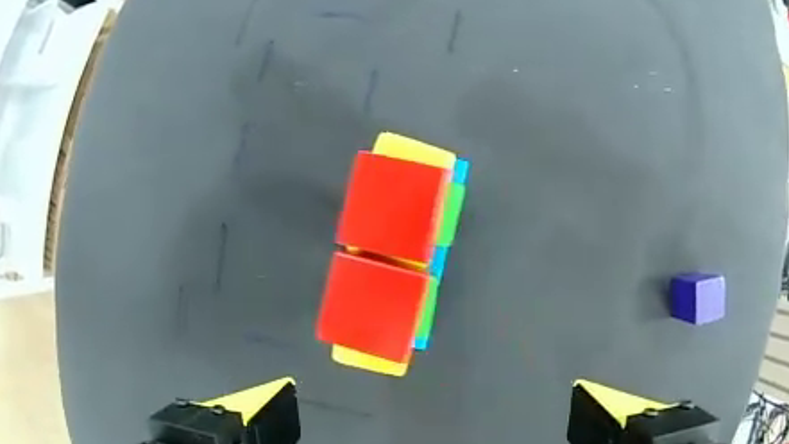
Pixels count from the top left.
(1) If the red cube seen at (373,298) were pushed straight toward the purple cube seen at (695,292), which way would it move from the camera's view, left or right?
Solution: right
(2) If the photo is flipped horizontally, on which side of the red cube seen at (373,298) would the purple cube seen at (695,292) appear: right or left?
Solution: left
